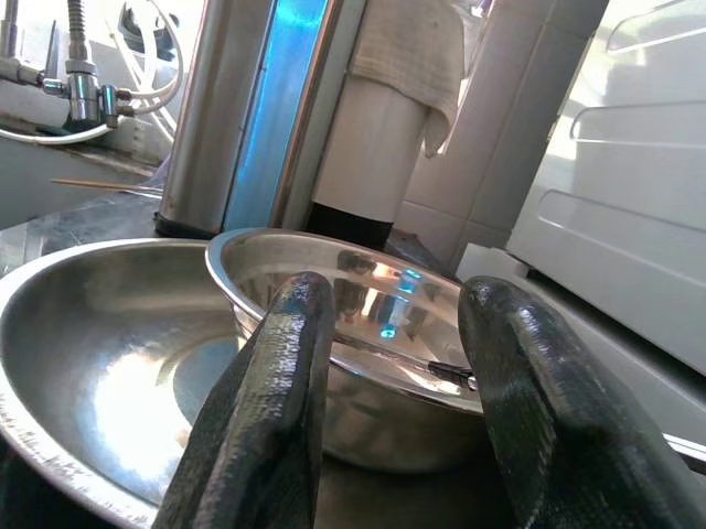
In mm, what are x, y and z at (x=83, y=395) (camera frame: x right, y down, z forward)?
(-87, 44, 141)

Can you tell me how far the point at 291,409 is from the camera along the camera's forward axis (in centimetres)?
5.8

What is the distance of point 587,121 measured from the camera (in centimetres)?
44.4

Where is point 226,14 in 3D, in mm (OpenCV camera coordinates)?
(-82, -162, 288)

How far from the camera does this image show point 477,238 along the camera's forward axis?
0.684 metres

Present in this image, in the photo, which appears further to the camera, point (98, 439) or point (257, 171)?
point (257, 171)

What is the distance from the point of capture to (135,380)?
0.159 m

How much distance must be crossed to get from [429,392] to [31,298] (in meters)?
0.124

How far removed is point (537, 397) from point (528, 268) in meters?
0.441

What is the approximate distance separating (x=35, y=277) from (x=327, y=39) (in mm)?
225

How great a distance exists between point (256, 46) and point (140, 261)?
18.6 cm

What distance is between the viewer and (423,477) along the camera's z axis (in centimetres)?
15.6

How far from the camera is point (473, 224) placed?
68.0 centimetres

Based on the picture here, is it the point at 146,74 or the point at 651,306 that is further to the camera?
the point at 146,74

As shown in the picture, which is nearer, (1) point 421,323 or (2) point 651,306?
(1) point 421,323

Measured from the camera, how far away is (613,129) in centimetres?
40.8

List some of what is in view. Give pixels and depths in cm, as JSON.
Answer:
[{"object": "small bowl", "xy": [371, 380], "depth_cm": 12.2}]

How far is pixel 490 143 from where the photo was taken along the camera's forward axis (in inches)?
25.79
